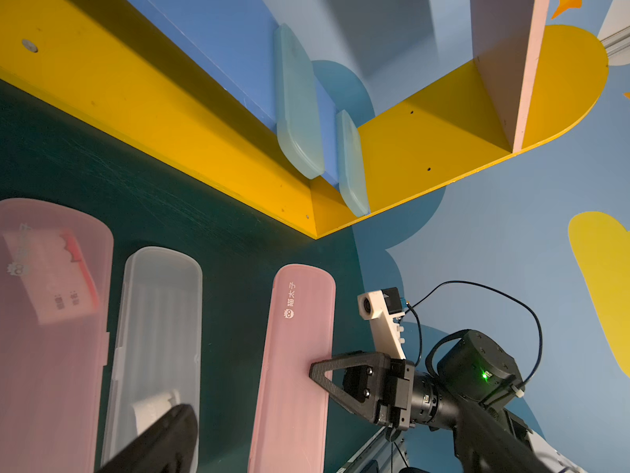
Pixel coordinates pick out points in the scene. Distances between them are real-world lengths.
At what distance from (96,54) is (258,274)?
0.297 meters

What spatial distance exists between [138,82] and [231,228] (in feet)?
0.631

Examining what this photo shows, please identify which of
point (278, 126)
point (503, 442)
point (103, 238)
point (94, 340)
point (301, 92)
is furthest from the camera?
point (301, 92)

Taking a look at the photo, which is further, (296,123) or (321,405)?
(296,123)

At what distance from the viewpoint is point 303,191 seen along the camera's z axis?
61.0 cm

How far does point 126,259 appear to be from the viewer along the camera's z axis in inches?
10.72

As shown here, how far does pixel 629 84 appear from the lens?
605mm

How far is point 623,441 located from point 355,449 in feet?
1.803

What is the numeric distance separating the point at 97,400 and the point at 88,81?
28.4cm

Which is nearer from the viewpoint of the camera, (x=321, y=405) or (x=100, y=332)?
(x=100, y=332)

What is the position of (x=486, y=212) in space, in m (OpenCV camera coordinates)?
(0.469, -0.059, 0.703)

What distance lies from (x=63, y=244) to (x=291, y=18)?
486mm

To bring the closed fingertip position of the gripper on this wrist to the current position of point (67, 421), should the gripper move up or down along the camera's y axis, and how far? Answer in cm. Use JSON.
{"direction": "down", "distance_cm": 6.7}

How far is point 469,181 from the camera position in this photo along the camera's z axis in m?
0.741

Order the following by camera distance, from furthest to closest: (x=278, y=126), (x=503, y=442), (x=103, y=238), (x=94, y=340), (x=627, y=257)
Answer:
(x=627, y=257), (x=278, y=126), (x=103, y=238), (x=94, y=340), (x=503, y=442)

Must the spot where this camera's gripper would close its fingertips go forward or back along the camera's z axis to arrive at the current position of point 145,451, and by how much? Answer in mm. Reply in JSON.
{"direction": "back", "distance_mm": 21}

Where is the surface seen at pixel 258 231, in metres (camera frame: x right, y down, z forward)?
(-0.095, -0.005, 0.457)

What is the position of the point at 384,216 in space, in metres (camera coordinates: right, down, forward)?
(0.228, -0.056, 0.862)

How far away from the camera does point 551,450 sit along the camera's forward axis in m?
0.290

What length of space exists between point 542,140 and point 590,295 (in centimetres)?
40.0

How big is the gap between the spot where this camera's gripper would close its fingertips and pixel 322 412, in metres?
0.216

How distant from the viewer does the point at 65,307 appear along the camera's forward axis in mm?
211

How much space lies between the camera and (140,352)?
0.792 ft

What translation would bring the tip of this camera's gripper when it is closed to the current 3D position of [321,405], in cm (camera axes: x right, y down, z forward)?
(0.3, 11.4, 18.3)

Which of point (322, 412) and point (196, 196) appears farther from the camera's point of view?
point (196, 196)

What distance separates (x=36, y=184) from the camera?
23.6 centimetres

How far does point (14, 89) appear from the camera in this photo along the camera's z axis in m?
0.247
